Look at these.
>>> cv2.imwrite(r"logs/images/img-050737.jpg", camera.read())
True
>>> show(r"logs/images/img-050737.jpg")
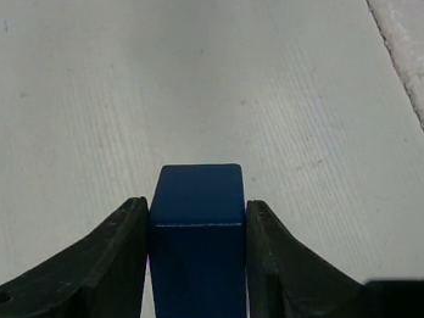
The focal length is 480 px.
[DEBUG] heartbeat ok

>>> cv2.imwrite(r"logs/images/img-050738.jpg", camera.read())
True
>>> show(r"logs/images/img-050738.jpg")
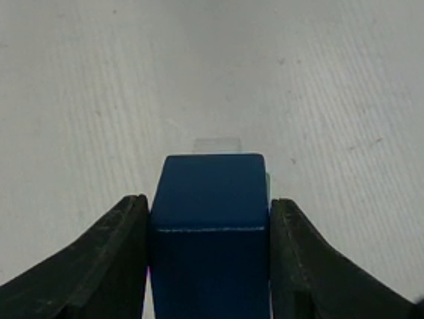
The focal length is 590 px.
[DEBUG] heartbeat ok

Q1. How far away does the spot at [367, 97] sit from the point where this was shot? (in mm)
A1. The estimated depth of the spot at [367, 97] from the camera is 313 mm.

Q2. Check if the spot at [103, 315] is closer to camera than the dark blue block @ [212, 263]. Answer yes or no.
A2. yes

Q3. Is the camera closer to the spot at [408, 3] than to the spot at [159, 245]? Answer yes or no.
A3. no

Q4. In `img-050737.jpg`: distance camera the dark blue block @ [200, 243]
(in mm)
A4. In camera coordinates, the dark blue block @ [200, 243] has a depth of 142 mm.

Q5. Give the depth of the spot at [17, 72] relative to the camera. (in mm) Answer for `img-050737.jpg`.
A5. Along the camera's viewing axis, the spot at [17, 72] is 357 mm out.

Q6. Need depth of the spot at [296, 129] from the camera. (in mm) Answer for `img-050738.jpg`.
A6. The spot at [296, 129] sits 312 mm from the camera.

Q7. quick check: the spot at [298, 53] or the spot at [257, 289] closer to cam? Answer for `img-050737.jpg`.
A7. Looking at the spot at [298, 53] and the spot at [257, 289], the camera sits closer to the spot at [257, 289].

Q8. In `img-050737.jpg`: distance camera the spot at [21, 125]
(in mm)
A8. The camera is separated from the spot at [21, 125] by 343 mm.

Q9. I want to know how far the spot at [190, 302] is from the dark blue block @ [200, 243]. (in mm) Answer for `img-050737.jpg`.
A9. The direct distance between the spot at [190, 302] and the dark blue block @ [200, 243] works out to 23 mm.

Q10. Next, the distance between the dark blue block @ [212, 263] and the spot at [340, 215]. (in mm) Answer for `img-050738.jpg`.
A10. distance from the dark blue block @ [212, 263] to the spot at [340, 215] is roughly 168 mm

